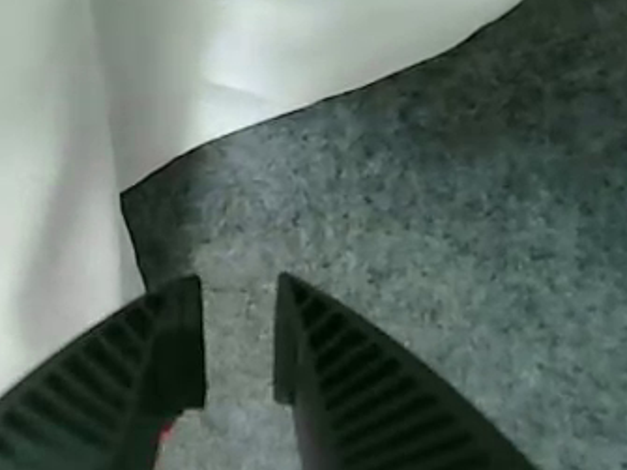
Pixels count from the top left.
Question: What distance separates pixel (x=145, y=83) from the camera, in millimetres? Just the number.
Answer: 160

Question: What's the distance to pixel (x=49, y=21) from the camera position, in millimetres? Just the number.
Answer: 107

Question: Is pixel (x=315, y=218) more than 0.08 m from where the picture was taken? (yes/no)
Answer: yes

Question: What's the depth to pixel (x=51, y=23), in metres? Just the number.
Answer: 0.107

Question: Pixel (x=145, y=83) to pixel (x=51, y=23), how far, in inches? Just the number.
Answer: 2.1

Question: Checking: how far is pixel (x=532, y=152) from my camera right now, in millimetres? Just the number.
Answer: 161

